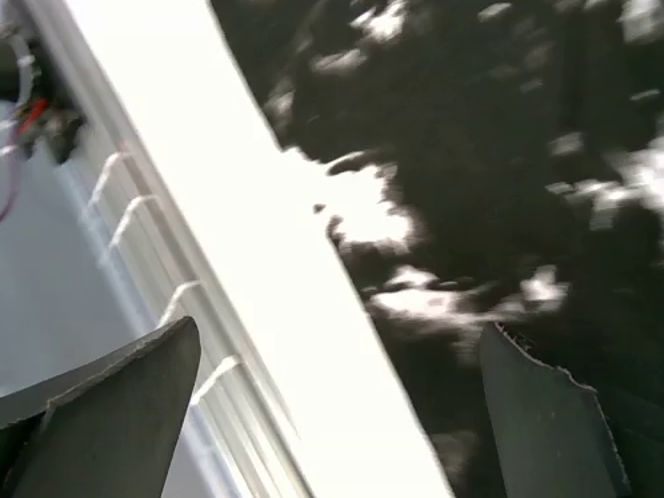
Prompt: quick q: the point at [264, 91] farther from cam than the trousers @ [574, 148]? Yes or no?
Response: yes

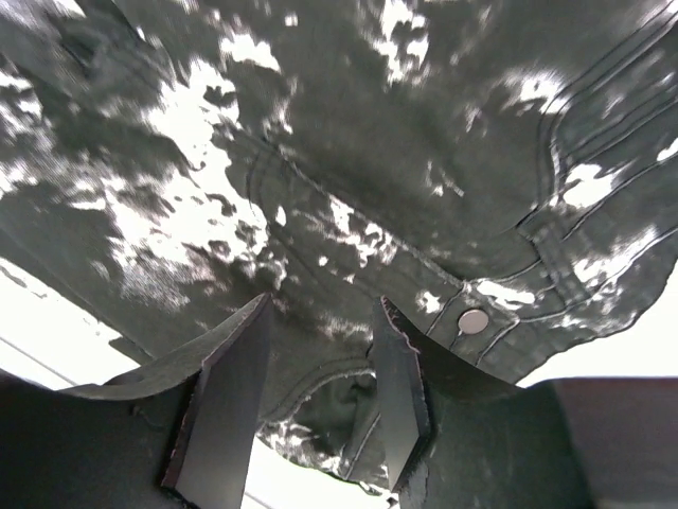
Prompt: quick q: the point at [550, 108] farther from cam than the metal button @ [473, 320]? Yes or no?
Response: no

